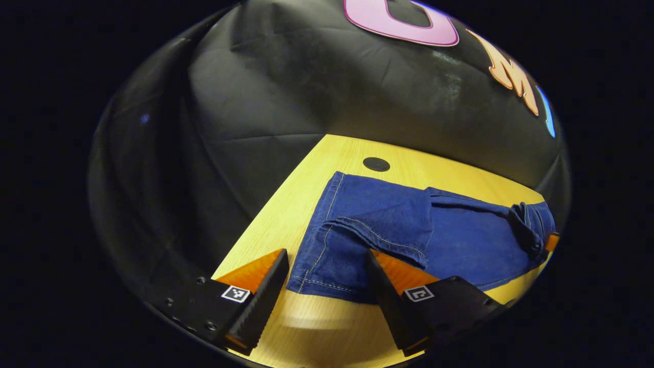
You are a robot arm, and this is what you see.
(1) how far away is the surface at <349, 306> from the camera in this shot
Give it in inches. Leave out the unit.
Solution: 4.1
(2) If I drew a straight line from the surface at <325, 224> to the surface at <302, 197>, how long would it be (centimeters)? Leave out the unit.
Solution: 7.4
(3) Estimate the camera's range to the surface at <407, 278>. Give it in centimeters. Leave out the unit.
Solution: 8.4
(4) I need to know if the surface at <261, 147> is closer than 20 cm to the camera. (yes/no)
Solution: No
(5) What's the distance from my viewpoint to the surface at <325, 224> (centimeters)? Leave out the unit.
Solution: 16.4
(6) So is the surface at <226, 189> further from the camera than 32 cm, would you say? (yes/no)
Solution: Yes
